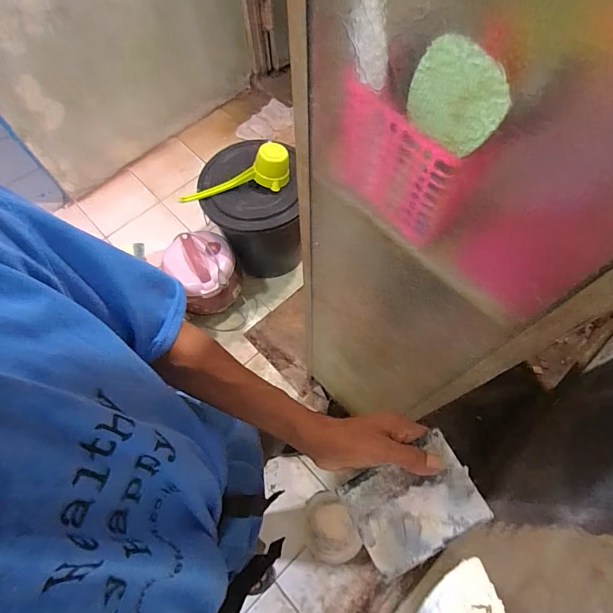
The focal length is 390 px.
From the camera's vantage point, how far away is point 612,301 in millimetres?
279

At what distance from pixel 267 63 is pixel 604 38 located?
2477 mm

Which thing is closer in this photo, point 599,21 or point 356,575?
point 599,21

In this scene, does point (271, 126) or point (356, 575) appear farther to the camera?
point (271, 126)

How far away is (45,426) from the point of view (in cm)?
21.2

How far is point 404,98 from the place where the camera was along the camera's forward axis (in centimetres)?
30.6

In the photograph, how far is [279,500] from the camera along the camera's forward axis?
4.454 ft

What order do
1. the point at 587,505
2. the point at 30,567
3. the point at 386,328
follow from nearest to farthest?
the point at 30,567 < the point at 386,328 < the point at 587,505

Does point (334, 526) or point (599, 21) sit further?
point (334, 526)

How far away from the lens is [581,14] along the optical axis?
0.747ft

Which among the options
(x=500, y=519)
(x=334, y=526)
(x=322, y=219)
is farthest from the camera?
(x=334, y=526)

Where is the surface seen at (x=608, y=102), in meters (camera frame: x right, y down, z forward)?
(0.204, -0.138, 0.266)

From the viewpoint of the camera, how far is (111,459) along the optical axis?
250 millimetres

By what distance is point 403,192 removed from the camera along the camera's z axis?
38.3cm

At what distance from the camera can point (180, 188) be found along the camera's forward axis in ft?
6.666

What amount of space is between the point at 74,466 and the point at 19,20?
6.087ft

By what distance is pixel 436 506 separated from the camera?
0.375 meters

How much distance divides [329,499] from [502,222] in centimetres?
119.1

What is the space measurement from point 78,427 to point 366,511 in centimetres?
27.6

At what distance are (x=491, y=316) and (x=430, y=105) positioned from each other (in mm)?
216

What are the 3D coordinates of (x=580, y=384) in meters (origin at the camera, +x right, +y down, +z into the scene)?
(0.802, 0.227, 1.152)

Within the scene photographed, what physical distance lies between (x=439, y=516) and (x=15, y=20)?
198.0cm

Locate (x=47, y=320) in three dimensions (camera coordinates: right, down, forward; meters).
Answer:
(-0.162, 0.009, 0.246)
